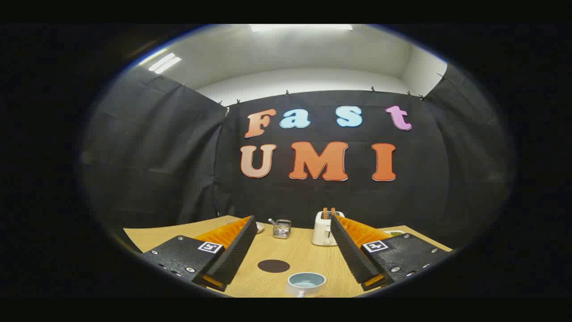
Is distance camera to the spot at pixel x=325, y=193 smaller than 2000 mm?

Yes

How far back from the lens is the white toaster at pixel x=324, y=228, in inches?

Approx. 20.3 in

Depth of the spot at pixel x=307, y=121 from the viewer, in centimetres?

Approx. 93.1 cm

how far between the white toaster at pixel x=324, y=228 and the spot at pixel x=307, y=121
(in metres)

Approx. 0.747 m

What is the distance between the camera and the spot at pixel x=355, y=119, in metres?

Approx. 0.798 m

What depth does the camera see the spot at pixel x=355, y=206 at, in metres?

Approx. 0.768 m

